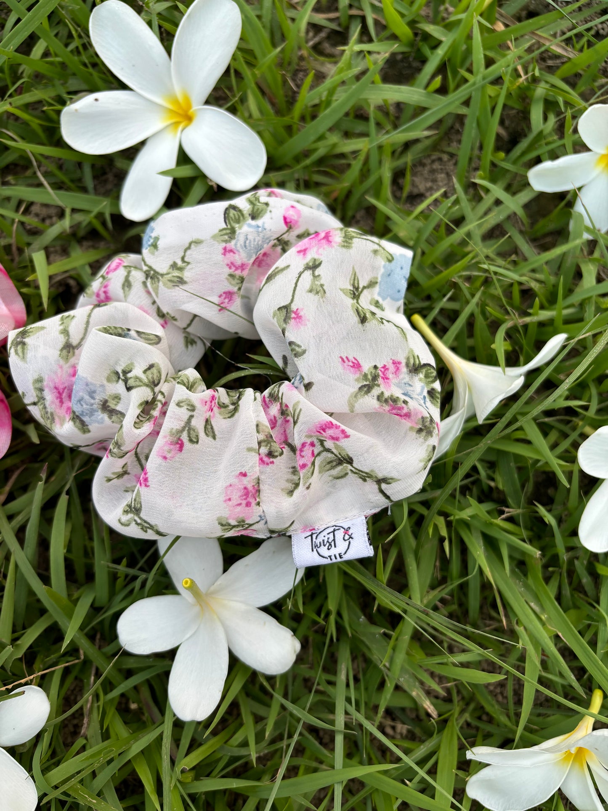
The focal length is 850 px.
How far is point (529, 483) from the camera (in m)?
0.30
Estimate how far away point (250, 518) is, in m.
0.26
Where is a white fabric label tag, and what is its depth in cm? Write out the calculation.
Position in the image: (331, 543)
Edge pixels: (292, 551), (368, 535)
Size in the image = √((368 - 292)² + (551 - 535)²) = 78 px
Real size ≈ 2.4 cm
Depth = focal length · real size / size in the image = 850 · 2.4 / 78 = 26.2 cm
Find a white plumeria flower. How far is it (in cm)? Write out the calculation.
Position in the image: (214, 619)
Edge pixels: (168, 698), (287, 539)
Size in the image = √((287 - 168)² + (698 - 539)²) = 199 px
Real size ≈ 6.5 cm
Depth = focal length · real size / size in the image = 850 · 6.5 / 199 = 27.8 cm
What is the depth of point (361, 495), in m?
0.27
